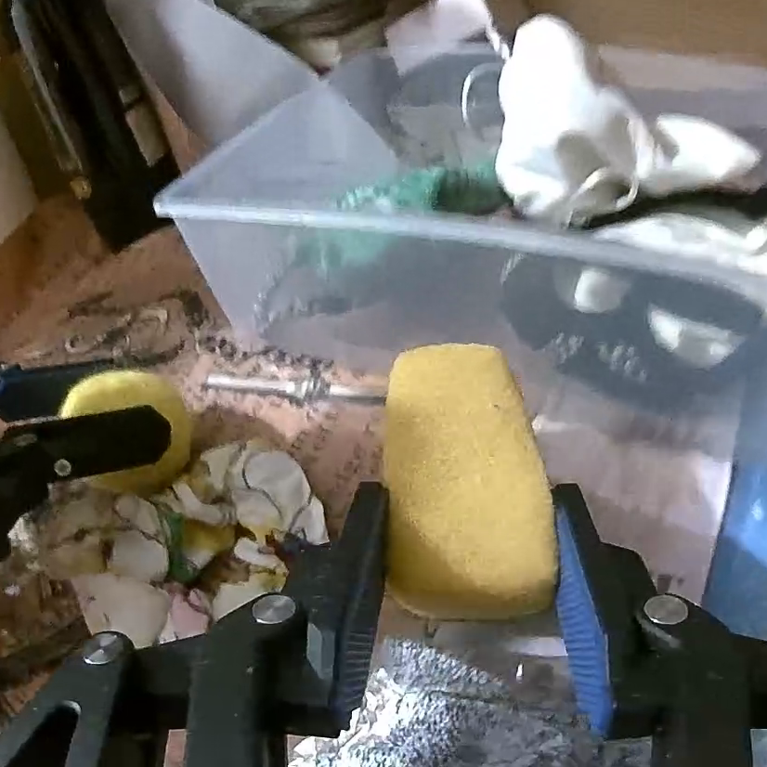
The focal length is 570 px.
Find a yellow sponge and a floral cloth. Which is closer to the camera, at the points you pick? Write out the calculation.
Yellow sponge: pixel (466, 482), depth ≈ 11.4 cm
Floral cloth: pixel (201, 528), depth ≈ 15.3 cm
Comparison: 11.4 < 15.3
Closer to the camera: yellow sponge
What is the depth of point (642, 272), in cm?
12.4
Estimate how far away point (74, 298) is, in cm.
29.3
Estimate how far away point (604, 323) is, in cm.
14.1
